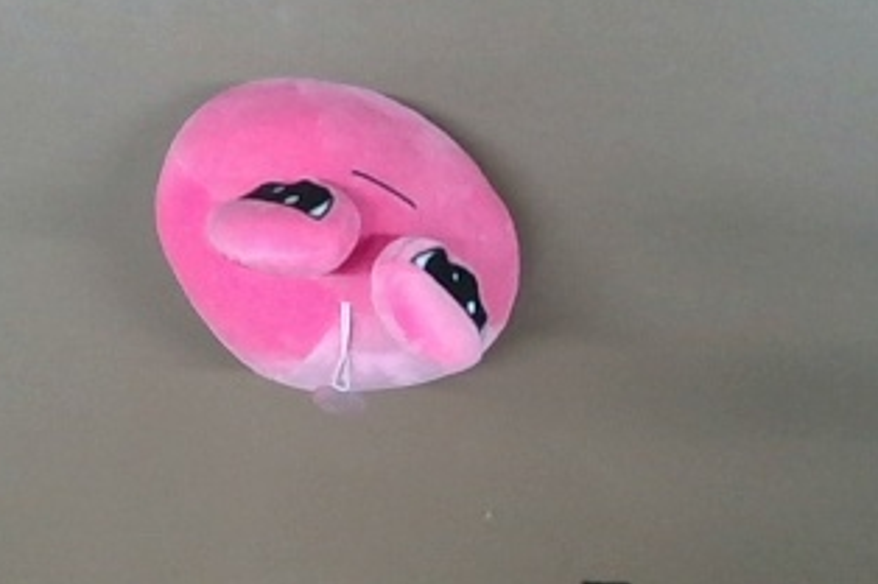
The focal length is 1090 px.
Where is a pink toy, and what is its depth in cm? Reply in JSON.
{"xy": [339, 241], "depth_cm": 43.3}
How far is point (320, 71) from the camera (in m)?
0.587
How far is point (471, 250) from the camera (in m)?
0.507
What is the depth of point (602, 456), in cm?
61.4
